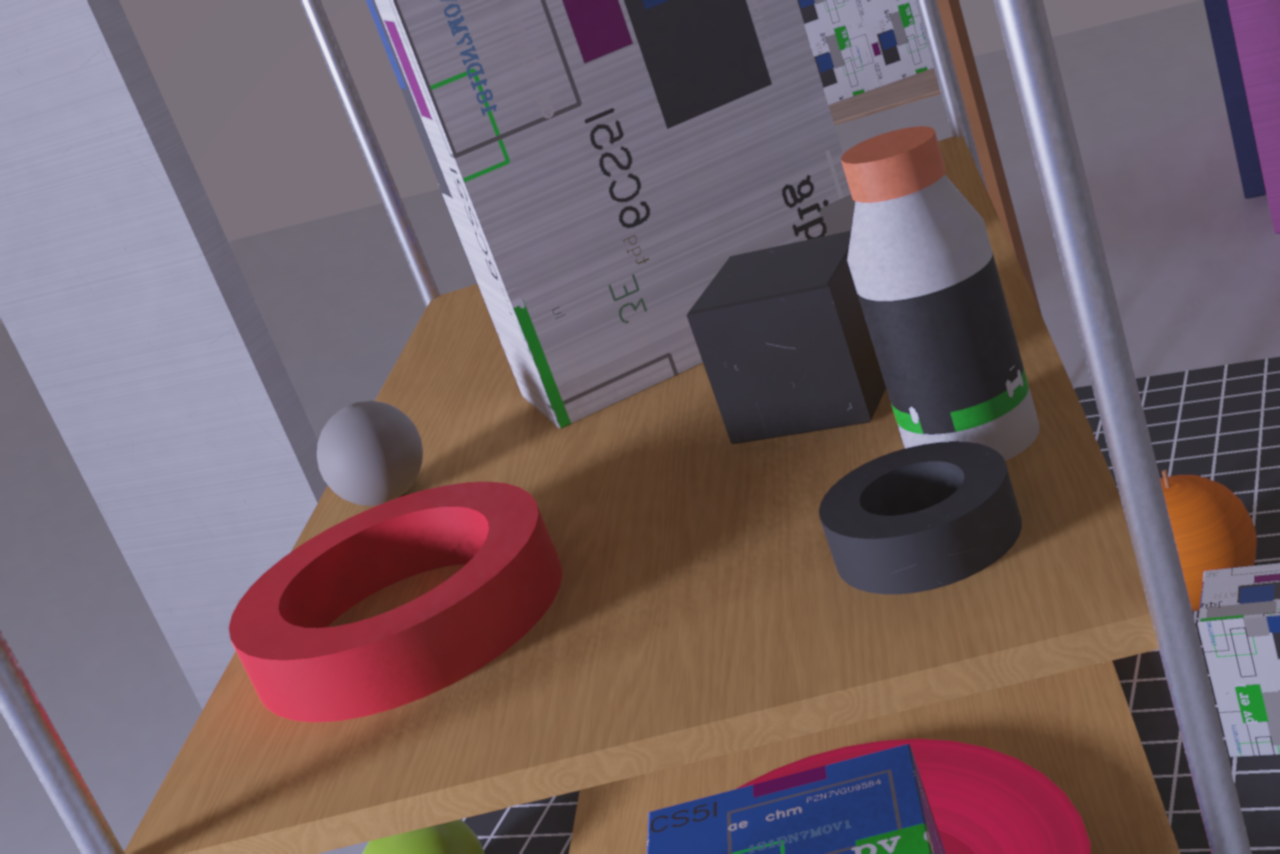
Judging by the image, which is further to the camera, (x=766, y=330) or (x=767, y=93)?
(x=767, y=93)

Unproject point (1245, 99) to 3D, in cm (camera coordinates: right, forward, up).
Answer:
(114.3, 314.4, 61.8)

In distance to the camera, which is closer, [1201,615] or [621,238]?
[621,238]

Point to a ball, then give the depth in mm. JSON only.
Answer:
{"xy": [369, 453], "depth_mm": 659}

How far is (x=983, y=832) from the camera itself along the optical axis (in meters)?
0.803

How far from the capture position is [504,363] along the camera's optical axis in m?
0.799

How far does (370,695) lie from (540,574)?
68 mm

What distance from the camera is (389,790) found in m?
0.478

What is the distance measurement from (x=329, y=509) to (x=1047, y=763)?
0.392 metres

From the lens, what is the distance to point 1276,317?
2.720 meters

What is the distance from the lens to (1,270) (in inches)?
85.33

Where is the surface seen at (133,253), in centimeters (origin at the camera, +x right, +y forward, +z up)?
(-63.2, 207.7, 21.6)

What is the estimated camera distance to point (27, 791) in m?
2.681

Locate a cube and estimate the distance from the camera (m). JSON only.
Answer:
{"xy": [787, 341], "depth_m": 0.591}

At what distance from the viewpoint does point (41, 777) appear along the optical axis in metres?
0.472

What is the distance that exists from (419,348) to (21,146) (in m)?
1.389

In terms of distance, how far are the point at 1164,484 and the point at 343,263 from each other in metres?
4.617

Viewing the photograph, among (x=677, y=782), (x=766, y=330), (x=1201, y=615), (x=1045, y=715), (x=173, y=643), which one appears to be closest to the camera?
(x=766, y=330)

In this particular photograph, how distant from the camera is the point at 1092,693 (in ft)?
2.907
